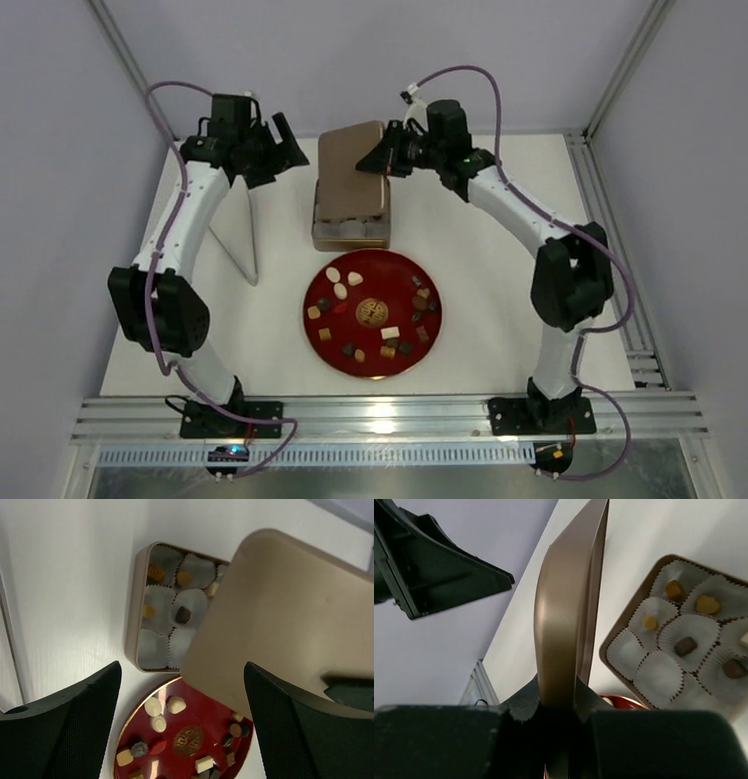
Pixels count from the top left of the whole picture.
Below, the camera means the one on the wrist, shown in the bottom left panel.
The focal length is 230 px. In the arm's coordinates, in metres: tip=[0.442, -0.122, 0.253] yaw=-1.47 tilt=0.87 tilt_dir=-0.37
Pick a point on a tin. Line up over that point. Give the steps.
Tin: at (133, 610)
Where the gripper would land: (112, 635)
Offset right in the image ≈ 0.027 m
Offset up in the image ≈ 0.038 m
Image right, in the arm's axes = (cos(yaw), sin(yaw)) = (cos(-1.47), sin(-1.47)) = (0.101, -0.995)
Image up, in the arm's axes = (-sin(yaw), cos(yaw)) = (0.995, 0.101)
Move = offset right × image right + offset up × image up = 0.027 × (0.101, -0.995) + 0.038 × (0.995, 0.101) = (0.041, -0.023) m
Goal = tip + move = (0.442, -0.122) + (0.041, -0.023) = (0.483, -0.145) m
Distance to move = √(0.041² + (-0.023)²) = 0.047 m
Lined up already (within 0.02 m)? 0.047 ≥ 0.02, so no
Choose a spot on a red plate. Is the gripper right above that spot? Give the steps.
Red plate: at (201, 714)
Where the gripper would land: (112, 635)
Offset right in the image ≈ 0.166 m
Offset up in the image ≈ -0.169 m
Image right, in the arm's axes = (cos(yaw), sin(yaw)) = (cos(-1.47), sin(-1.47)) = (0.101, -0.995)
Image up, in the arm's axes = (-sin(yaw), cos(yaw)) = (0.995, 0.101)
Move = offset right × image right + offset up × image up = 0.166 × (0.101, -0.995) + (-0.169) × (0.995, 0.101) = (-0.151, -0.182) m
Goal = tip + move = (0.442, -0.122) + (-0.151, -0.182) = (0.291, -0.304) m
Distance to move = √((-0.151)² + (-0.182)²) = 0.236 m
Lined up (within 0.02 m)? 0.236 ≥ 0.02, so no
